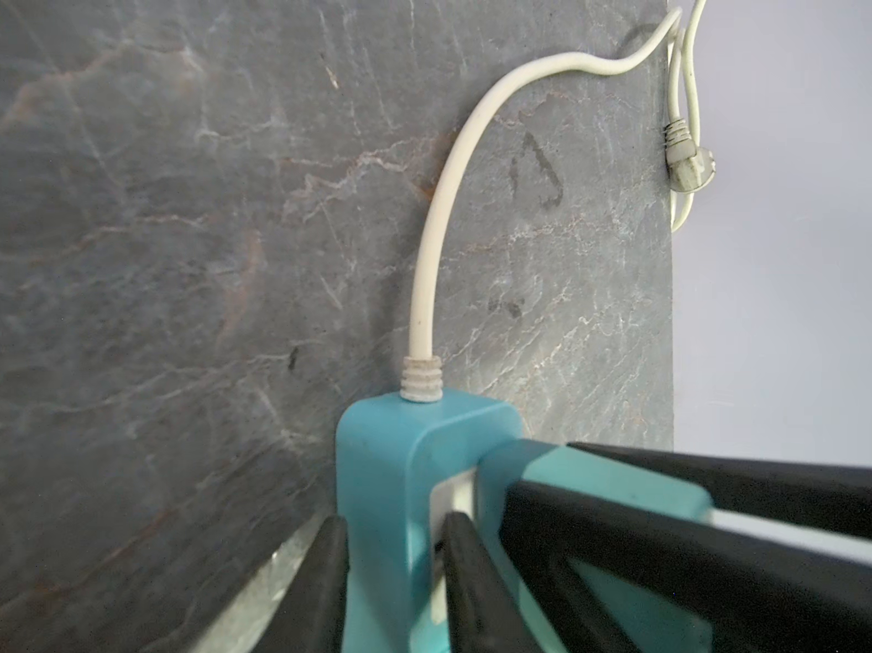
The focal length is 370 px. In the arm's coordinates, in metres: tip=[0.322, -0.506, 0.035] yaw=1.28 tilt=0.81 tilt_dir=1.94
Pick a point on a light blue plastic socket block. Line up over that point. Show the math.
Light blue plastic socket block: at (384, 459)
Where the gripper would land: (382, 540)
Error right in the picture: about -0.001 m
Error up in the picture: about 0.020 m
Picture right, in the arm's axes = (cos(yaw), sin(yaw)) = (cos(1.28), sin(1.28)) = (0.287, 0.958)
Picture up, in the arm's axes = (-sin(yaw), cos(yaw)) = (-0.958, 0.287)
Move = error right * picture right + error up * picture up = -0.001 * (0.287, 0.958) + 0.020 * (-0.958, 0.287) = (-0.019, 0.005) m
New position = tip + move = (0.322, -0.506) + (-0.019, 0.005) = (0.303, -0.501) m
Length of the move = sqrt((-0.019)^2 + 0.005^2) = 0.01965 m
Lined up to begin with (within 0.02 m)? 0.01965 < 0.02, so yes
